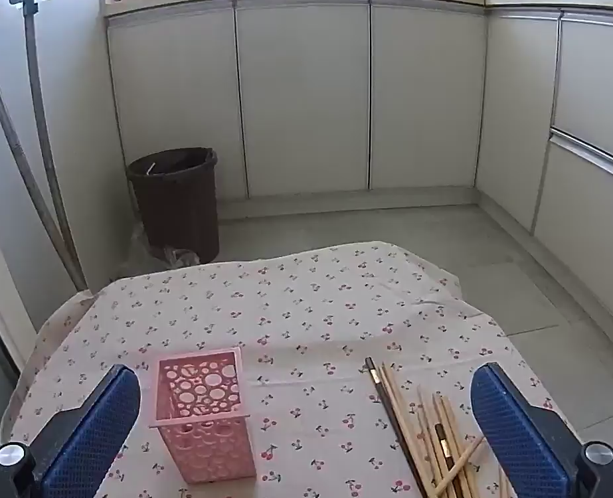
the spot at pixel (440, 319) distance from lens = 51 cm
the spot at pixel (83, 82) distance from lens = 90 cm
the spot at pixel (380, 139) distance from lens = 128 cm
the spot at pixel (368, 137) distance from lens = 127 cm
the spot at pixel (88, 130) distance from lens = 94 cm
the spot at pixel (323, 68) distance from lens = 115 cm
